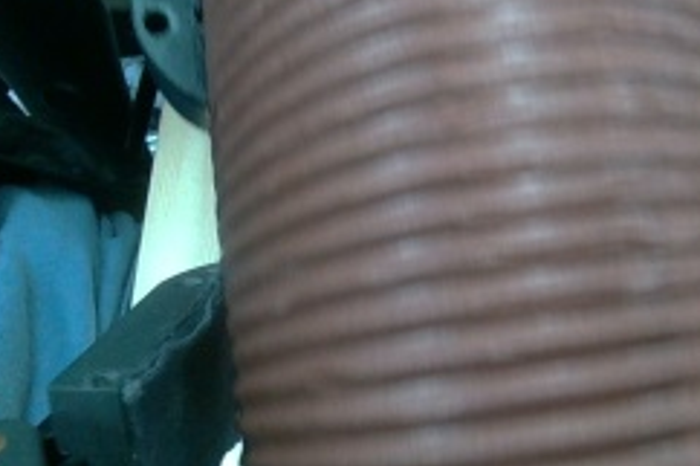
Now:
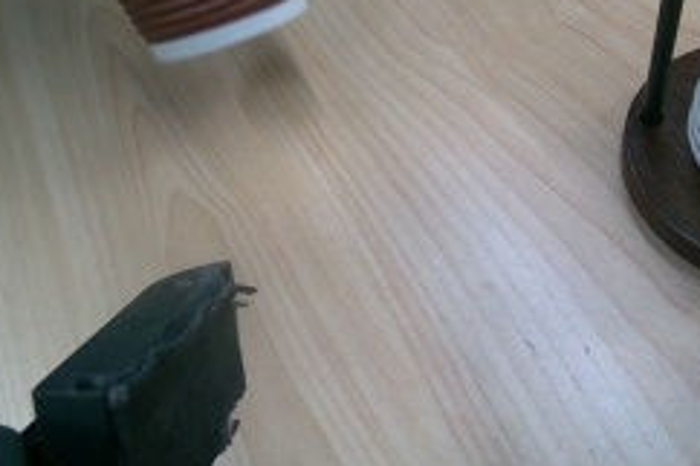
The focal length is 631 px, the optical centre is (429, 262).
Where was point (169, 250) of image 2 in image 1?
hidden
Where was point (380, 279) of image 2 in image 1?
hidden
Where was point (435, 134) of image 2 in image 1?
out of view
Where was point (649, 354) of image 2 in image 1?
out of view
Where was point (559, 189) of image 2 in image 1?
out of view
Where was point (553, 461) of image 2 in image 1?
out of view
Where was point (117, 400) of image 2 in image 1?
on the gripper
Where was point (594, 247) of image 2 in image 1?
out of view
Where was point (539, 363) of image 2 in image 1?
out of view
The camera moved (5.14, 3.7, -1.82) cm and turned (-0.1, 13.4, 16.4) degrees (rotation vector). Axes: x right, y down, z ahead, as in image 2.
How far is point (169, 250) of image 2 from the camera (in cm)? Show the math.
Match in image 1: hidden, so can't triangulate
Estimated depth: about 23.6 cm
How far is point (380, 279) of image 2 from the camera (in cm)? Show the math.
Match in image 1: hidden, so can't triangulate
Estimated depth: about 21.8 cm
